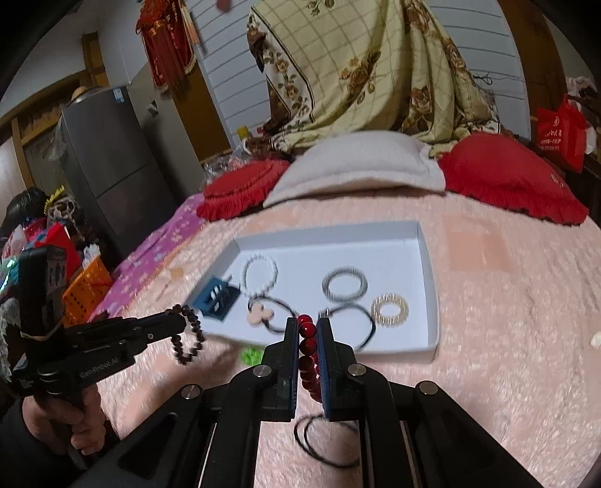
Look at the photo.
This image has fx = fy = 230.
Operator: Between the point at (272,280) and the point at (165,321), which is nearer the lens?
Robot: In the depth comparison of the point at (165,321) and the point at (272,280), the closer one is the point at (165,321).
Operator: Please tell me the depth of the point at (327,73) as seen from the camera.
Robot: The picture puts the point at (327,73) at a depth of 30.0 in.
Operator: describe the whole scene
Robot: A bedroom seen from a gripper's camera, with a pink bedspread, red and whitish pillows, and a patterned blanket draped at the back. A shallow white box on the bed holds several bracelets and hair accessories, and the gripper in front has a red beaded loop in its jaws. On the left, a hand holds a second black gripper with a dark beaded bracelet, and a grey fridge stands behind.
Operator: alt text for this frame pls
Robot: A gripper holds a red beaded bracelet over a bed with a white tray of bracelets and hair accessories.
Operator: how much farther is the point at (307,303) compared to the white tray at (428,285)
Robot: The offset in depth of the point at (307,303) relative to the white tray at (428,285) is 2.3 in.
Operator: What's the distance from my viewpoint to the point at (173,268)?
Robot: The point at (173,268) is at a depth of 20.0 in.
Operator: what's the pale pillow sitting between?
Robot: It's between two red pillows on the bed.
